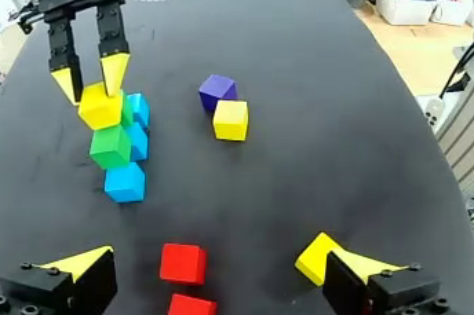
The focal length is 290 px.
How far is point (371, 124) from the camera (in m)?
0.295
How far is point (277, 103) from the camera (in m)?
0.330
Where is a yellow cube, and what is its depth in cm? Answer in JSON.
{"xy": [230, 113], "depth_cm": 29.2}
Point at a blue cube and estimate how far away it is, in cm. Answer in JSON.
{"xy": [124, 182], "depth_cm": 26.6}
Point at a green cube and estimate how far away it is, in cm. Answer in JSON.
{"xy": [112, 143], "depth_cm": 25.4}
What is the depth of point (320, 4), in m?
0.436
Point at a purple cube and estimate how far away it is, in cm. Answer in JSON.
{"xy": [219, 88], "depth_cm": 31.2}
